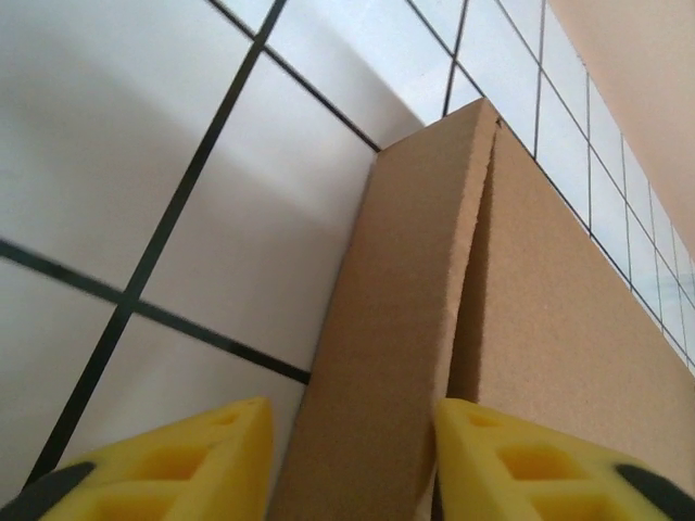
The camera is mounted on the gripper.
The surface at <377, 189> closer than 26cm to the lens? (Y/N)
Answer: Y
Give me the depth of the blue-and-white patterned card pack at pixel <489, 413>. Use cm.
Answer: I can't see the blue-and-white patterned card pack here.
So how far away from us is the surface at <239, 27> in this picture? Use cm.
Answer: 14.5cm.
